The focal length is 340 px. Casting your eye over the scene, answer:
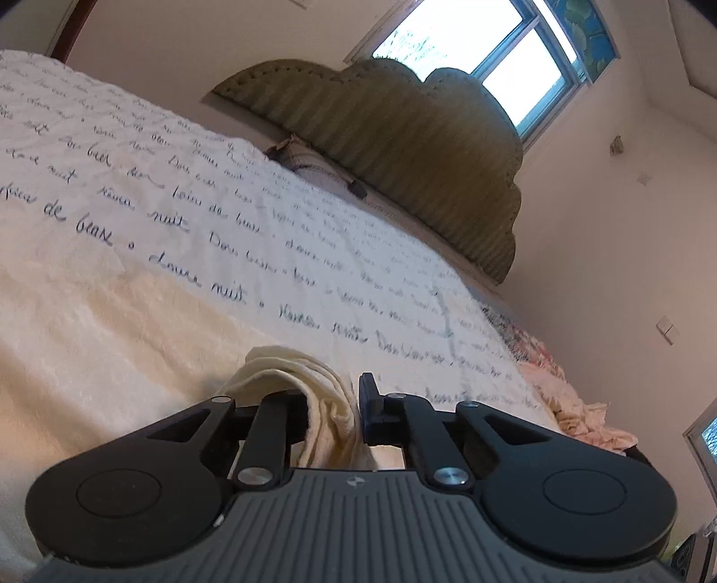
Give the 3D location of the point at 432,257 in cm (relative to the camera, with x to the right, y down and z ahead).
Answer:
(21.8, -12.5, 92.9)

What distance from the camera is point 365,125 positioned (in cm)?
133.1

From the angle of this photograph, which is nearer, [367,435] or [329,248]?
[367,435]

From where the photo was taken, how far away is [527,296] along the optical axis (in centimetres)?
215.2

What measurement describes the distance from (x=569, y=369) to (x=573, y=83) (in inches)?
72.22

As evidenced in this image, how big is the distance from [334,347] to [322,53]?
4.400 ft

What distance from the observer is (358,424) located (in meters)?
0.109

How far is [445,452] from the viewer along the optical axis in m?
0.069

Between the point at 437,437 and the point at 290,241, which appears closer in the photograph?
the point at 437,437

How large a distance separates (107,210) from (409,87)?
143.4cm

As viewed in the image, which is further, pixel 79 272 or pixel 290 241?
pixel 290 241

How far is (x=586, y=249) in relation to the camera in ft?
6.128

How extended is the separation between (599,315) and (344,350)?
2.084 m

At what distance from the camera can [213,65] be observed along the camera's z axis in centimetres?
99.3

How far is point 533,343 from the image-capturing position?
130.2 cm

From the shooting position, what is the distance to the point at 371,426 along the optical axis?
4.02 inches

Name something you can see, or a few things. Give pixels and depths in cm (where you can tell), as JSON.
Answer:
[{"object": "bed", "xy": [224, 188], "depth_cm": 38.9}, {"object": "pillow", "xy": [308, 156], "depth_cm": 114.4}, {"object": "pants", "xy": [313, 372], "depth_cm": 11.5}, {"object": "green scalloped headboard", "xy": [425, 170], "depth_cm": 156.4}, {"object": "bright window", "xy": [483, 58]}]

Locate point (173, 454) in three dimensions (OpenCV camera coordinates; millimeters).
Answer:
(-41, 35, 61)
